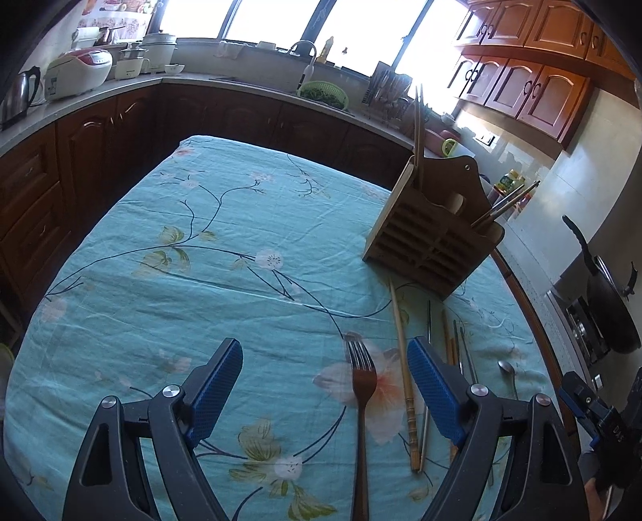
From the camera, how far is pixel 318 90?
1284 mm

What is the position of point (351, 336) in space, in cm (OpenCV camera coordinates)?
(3.4, 7.6, 28.6)

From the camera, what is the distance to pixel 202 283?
25.8 centimetres

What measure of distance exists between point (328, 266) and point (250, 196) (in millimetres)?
172

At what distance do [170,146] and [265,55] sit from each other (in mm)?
911

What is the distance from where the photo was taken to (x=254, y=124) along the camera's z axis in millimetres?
1104

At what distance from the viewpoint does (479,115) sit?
1.356m

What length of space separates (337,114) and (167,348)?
4.055ft

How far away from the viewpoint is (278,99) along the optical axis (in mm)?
1021

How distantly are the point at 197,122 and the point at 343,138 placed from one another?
773 millimetres

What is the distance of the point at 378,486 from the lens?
0.173 meters

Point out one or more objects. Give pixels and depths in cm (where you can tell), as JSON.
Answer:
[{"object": "tablecloth", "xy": [225, 257], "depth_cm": 29.3}, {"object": "cabinets", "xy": [100, 140]}]

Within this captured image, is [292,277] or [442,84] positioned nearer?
[292,277]

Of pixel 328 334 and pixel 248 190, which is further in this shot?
pixel 248 190

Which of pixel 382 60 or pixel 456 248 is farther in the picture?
pixel 382 60

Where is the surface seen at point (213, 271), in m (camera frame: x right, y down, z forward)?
(-0.123, 0.001, 0.274)

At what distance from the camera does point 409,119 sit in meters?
1.522

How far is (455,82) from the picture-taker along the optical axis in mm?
1420
